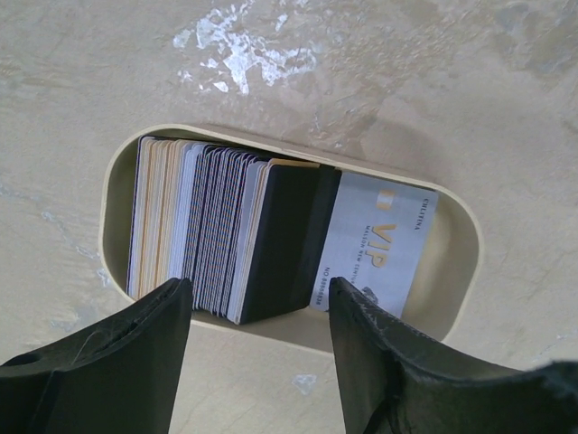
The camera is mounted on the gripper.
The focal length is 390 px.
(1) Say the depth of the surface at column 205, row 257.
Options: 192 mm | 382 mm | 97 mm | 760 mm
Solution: 192 mm
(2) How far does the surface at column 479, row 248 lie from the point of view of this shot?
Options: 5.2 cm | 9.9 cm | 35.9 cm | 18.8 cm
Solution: 18.8 cm
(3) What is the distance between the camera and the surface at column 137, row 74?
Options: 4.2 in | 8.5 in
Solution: 8.5 in
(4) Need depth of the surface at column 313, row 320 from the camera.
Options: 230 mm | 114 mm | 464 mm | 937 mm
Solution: 230 mm
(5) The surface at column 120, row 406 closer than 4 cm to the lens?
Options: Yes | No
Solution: No
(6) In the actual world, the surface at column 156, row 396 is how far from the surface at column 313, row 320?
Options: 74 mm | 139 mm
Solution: 139 mm
